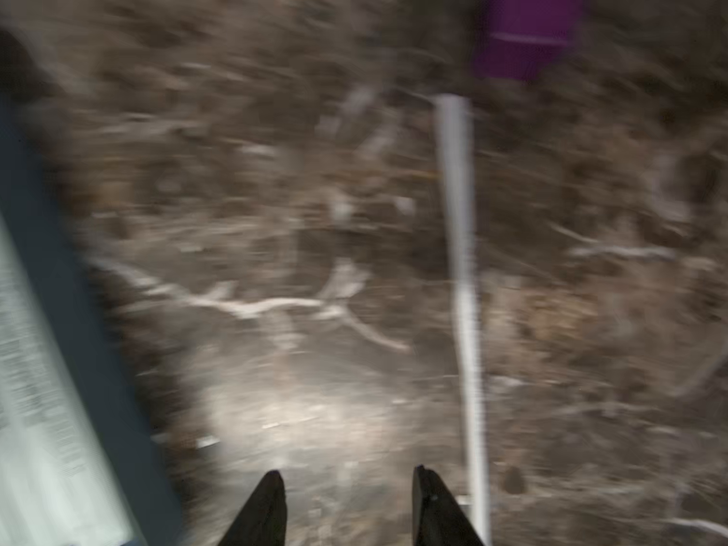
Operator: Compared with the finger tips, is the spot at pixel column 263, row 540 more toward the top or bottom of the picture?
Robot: bottom
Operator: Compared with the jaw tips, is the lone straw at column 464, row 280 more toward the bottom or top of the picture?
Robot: top
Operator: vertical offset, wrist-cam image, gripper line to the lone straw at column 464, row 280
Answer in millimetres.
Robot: 21 up
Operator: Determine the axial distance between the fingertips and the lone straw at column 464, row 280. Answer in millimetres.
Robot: 88
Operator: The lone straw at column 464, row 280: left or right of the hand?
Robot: right
